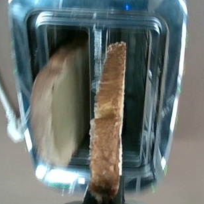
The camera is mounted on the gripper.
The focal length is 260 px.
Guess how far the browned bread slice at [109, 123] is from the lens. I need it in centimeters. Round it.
approx. 13 centimeters
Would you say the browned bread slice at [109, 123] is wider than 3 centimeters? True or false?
false
